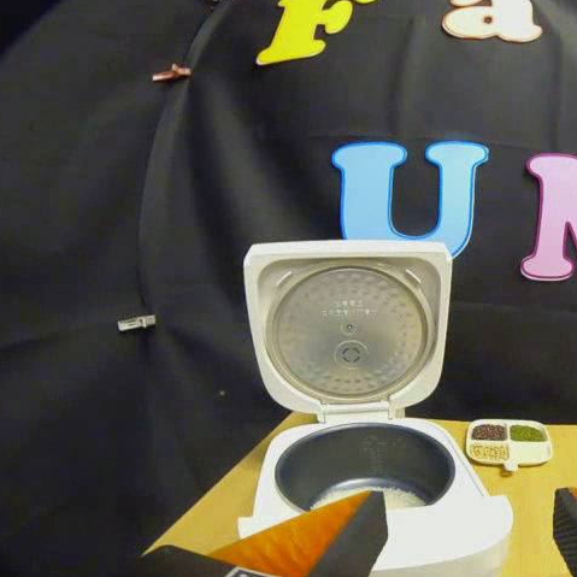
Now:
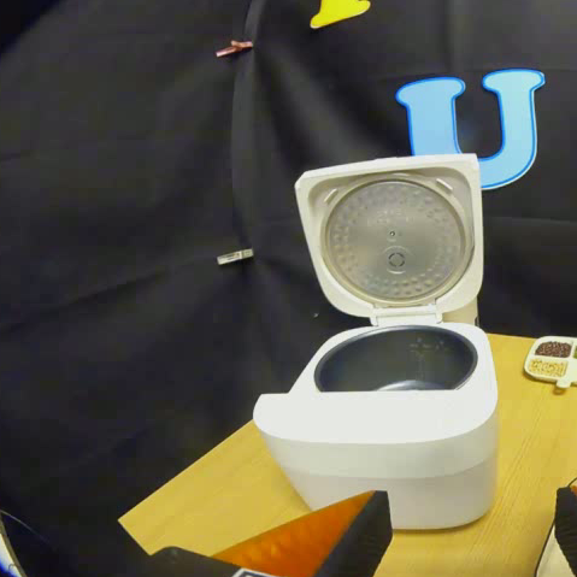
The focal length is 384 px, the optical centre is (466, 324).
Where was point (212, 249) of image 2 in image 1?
[112, 312]
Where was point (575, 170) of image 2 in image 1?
[507, 253]
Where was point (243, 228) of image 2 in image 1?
[147, 289]
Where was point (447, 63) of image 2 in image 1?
[392, 126]
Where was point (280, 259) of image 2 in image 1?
[185, 330]
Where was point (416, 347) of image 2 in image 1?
[369, 444]
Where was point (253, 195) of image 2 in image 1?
[160, 252]
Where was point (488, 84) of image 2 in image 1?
[431, 155]
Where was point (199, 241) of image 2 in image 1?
[99, 301]
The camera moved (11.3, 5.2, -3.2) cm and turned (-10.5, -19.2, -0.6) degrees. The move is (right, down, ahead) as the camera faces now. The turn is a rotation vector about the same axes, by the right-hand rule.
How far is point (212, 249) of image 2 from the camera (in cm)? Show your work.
Same point in image 1: (112, 312)
Lens distortion: too large to triangulate
Depth by eye ≈ 84.8 cm
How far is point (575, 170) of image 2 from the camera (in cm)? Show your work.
Same point in image 1: (507, 253)
Lens distortion: too large to triangulate
Depth by eye ≈ 69.7 cm
